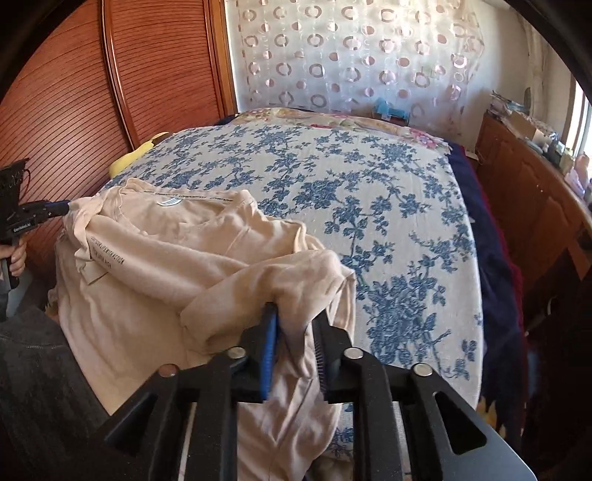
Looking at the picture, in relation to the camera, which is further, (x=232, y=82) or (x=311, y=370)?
(x=232, y=82)

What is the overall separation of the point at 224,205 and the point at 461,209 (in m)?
0.307

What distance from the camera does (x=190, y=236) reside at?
218 millimetres

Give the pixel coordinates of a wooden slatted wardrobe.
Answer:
(74,93)

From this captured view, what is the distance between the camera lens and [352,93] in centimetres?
165.3

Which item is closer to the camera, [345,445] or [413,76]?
[345,445]

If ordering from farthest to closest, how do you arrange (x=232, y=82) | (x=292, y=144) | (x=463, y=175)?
(x=232, y=82) > (x=463, y=175) > (x=292, y=144)

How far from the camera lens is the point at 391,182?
29.1 cm

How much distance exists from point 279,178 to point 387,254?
0.179 m

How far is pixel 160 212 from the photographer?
0.834 feet

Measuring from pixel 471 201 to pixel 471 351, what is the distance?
0.848 metres

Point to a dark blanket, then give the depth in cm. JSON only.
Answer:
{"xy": [492, 259], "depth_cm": 51.0}

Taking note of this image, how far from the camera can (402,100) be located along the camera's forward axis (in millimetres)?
1516

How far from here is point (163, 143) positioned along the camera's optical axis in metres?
0.492

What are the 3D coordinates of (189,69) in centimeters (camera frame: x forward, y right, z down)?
(86.9, -58.0, -102.0)

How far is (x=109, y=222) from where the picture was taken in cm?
22.0

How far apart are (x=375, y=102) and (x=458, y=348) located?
2.152 metres

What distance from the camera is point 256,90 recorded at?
1913 millimetres

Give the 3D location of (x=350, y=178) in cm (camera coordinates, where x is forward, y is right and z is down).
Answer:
(29.8, 7.7, -10.3)
